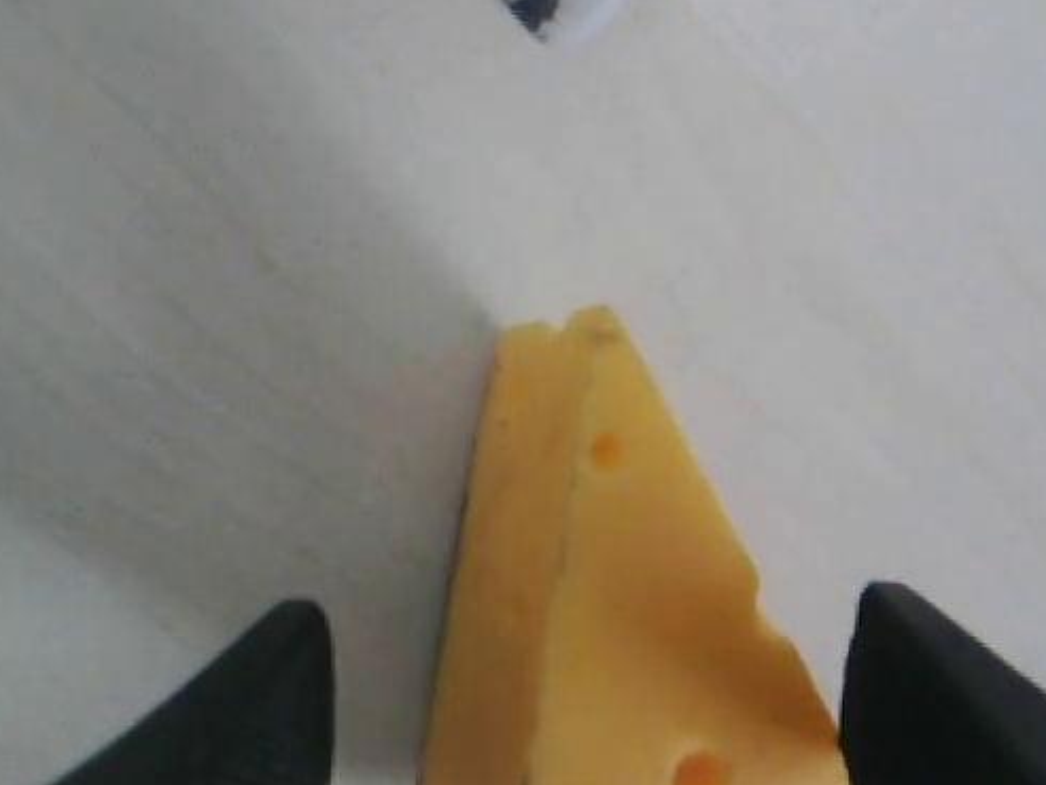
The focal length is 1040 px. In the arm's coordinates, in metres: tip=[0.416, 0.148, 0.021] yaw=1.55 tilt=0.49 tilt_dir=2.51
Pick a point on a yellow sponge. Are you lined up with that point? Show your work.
Yellow sponge: pixel (618, 626)
Where the gripper would land: (586, 667)
Offset right in the image ≈ 0.000 m
Offset up in the image ≈ 0.007 m
Image right, in the arm's axes = (cos(yaw), sin(yaw)) = (cos(1.55), sin(1.55)) = (0.021, 1.000)
Image up, in the arm's axes = (-sin(yaw), cos(yaw)) = (-1.000, 0.021)
Move = offset right × image right + offset up × image up = 0.000 × (0.021, 1.000) + 0.007 × (-1.000, 0.021) = (-0.007, 0.000) m
Target = tip + move = (0.416, 0.148) + (-0.007, 0.000) = (0.409, 0.148) m
Length of the move = √((-0.007)² + 0.000²) = 0.007 m
Lined up (within 0.02 m)? 0.007 < 0.02, so yes
